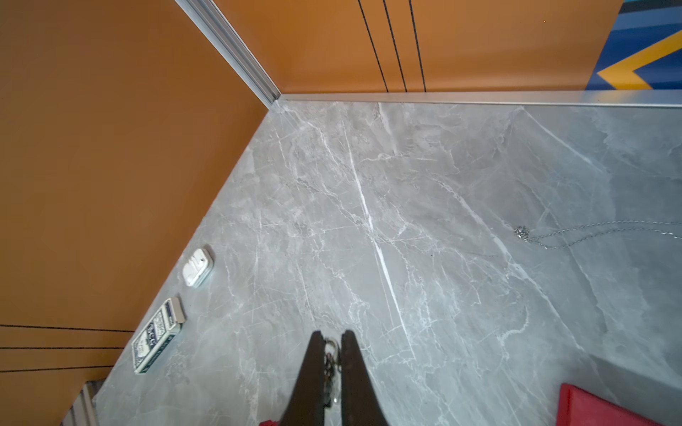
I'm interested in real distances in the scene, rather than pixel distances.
Going straight from point [543, 80] to point [344, 373] covers 42.5 centimetres.
distance from point [253, 280] to point [70, 22] is roughly 47.3 centimetres
The vector from point [301, 50] to point [363, 219] has a length of 35.3 centimetres.
The depth of point [301, 50] exceeds that of point [543, 80] by 16.1 centimetres.
The additional distance from the camera to point [151, 213], beyond point [70, 22], is 13.7 centimetres.
